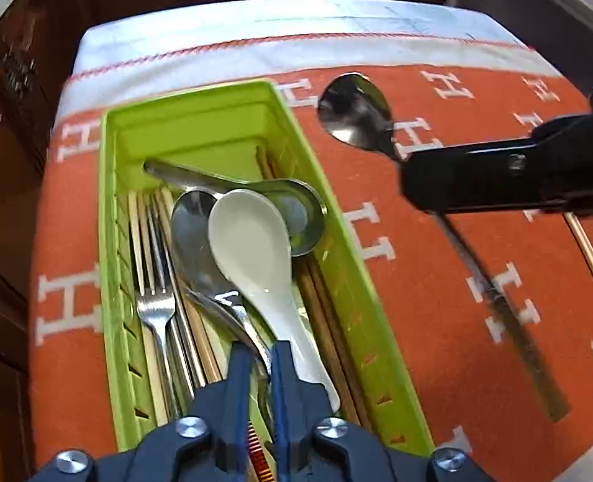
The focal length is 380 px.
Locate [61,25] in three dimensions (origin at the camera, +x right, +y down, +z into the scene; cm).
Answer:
(-53.3, -52.3, 67.0)

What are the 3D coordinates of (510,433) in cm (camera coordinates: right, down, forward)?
(12.6, 10.6, 17.3)

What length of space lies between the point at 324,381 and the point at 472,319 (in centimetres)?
10.3

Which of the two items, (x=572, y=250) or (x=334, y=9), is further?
(x=334, y=9)

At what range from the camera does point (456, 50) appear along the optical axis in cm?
41.3

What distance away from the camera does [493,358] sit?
19.8 cm

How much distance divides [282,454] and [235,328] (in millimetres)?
118

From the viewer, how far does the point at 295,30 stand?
1.311 feet

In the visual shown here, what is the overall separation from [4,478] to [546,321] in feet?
1.463

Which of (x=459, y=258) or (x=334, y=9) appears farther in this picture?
(x=334, y=9)

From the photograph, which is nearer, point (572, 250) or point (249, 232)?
point (249, 232)

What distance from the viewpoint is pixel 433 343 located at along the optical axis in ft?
0.660

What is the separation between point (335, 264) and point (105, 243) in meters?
0.113

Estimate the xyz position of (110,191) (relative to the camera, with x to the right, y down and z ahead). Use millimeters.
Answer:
(-102, -29, 194)

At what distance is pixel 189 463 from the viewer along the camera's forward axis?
0.069 metres

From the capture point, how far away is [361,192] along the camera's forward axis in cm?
25.7

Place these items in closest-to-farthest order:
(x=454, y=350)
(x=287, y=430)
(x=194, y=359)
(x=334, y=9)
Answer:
1. (x=287, y=430)
2. (x=194, y=359)
3. (x=454, y=350)
4. (x=334, y=9)

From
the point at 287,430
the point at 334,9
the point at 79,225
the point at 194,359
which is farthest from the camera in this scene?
the point at 334,9

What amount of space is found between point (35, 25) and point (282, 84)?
57.2 centimetres

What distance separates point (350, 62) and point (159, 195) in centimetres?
24.2

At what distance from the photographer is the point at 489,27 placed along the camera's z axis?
0.515m

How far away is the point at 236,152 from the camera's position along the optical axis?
265mm

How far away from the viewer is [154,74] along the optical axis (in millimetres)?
322
